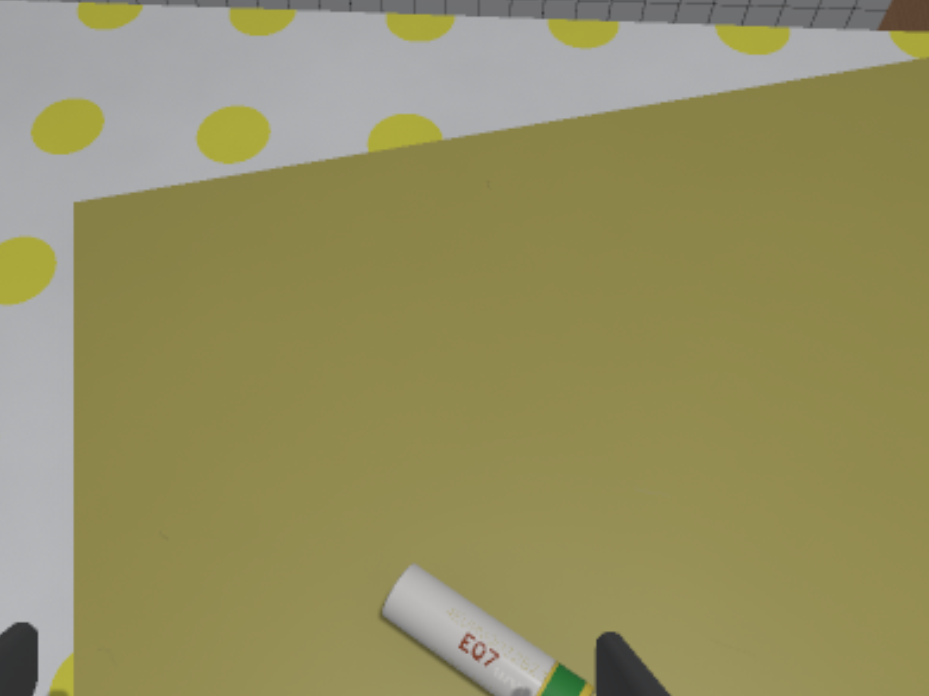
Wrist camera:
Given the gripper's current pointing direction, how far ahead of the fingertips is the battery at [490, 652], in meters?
That'd be 0.070 m.
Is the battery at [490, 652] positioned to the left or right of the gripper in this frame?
I'd say right.
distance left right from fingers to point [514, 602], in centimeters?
4.3 cm to the right or so.
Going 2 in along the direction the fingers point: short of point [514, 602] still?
Yes.
